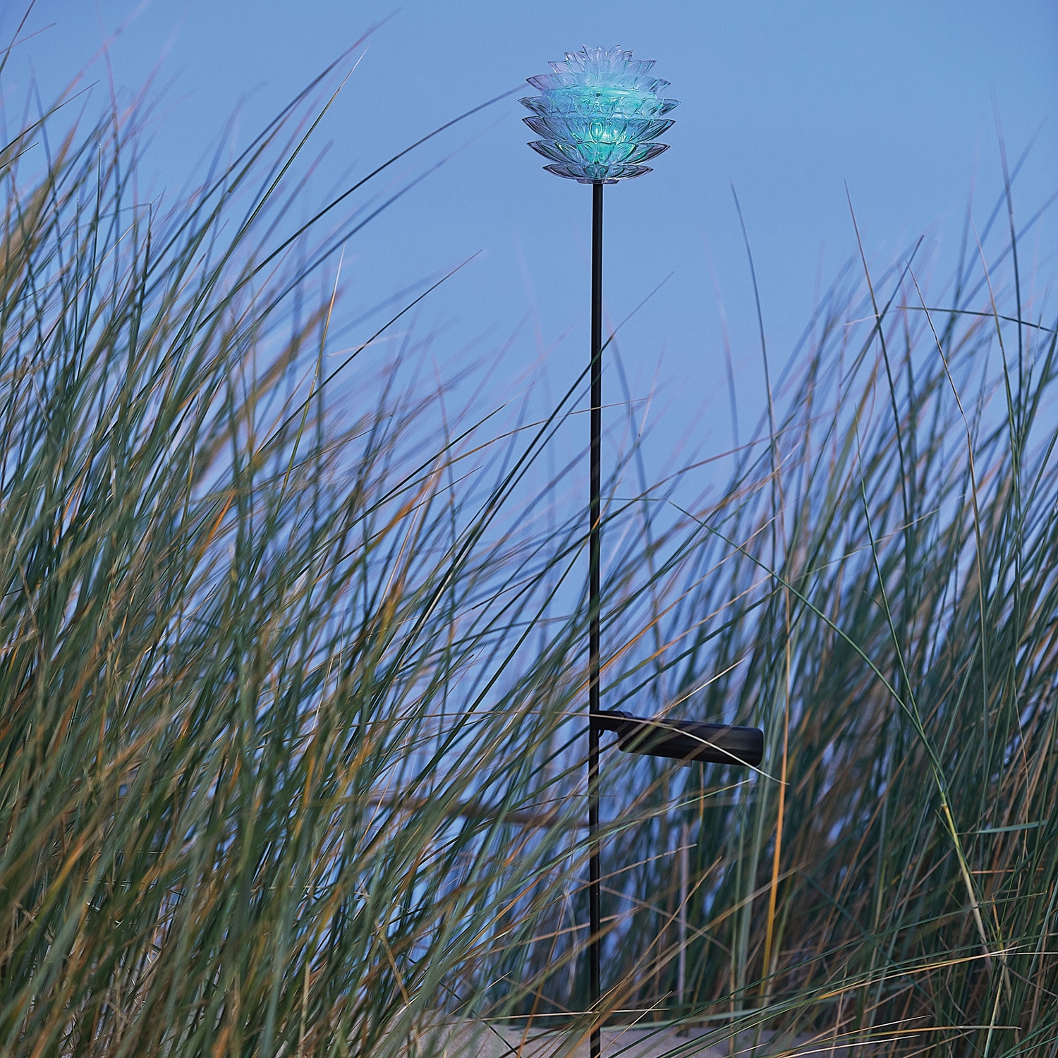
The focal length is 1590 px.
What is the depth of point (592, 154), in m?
1.261
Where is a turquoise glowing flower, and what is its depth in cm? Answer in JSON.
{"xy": [599, 116], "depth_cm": 124.2}
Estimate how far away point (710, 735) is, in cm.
112.1
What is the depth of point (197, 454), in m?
1.029
